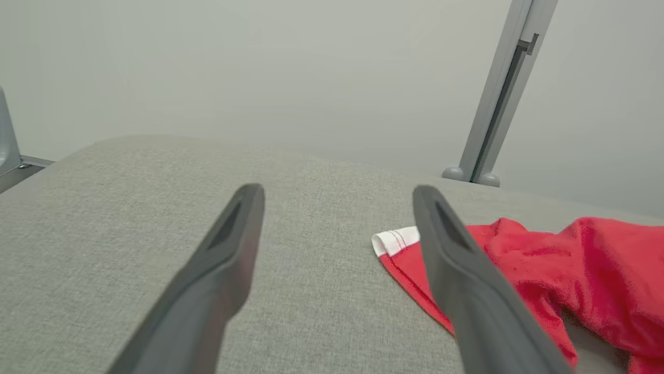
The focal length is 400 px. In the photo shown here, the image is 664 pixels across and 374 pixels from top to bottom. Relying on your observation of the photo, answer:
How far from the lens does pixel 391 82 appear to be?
2.349 feet

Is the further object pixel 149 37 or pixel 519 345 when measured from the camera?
pixel 149 37

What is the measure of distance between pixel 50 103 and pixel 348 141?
0.672m

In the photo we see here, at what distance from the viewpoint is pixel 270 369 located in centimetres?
21.9

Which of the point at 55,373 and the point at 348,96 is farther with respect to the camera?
the point at 348,96

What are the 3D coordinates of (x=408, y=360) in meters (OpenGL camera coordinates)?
(0.044, -0.100, -0.231)

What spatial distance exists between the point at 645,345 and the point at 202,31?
76.7 centimetres

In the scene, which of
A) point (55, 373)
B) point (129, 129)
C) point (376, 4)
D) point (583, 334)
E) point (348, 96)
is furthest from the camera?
point (129, 129)

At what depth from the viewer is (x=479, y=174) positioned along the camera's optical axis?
782 millimetres

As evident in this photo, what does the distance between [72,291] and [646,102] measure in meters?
0.840

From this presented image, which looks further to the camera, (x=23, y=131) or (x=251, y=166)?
(x=23, y=131)

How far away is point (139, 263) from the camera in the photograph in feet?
0.908

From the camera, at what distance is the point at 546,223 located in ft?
1.256

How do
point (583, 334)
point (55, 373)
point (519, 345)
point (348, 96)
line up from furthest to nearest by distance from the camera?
point (348, 96)
point (583, 334)
point (55, 373)
point (519, 345)

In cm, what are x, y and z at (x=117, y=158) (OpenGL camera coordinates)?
(-22.3, 3.0, -41.8)

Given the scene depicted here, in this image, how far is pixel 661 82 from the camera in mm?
630

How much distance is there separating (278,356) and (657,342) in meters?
0.212

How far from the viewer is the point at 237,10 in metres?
0.702

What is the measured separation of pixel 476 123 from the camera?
0.727m

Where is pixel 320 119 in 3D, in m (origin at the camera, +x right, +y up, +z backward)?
(-0.023, 0.133, -0.780)

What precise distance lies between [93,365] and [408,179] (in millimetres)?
337

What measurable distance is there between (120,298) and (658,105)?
2.725ft

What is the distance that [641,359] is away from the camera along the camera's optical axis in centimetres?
21.9
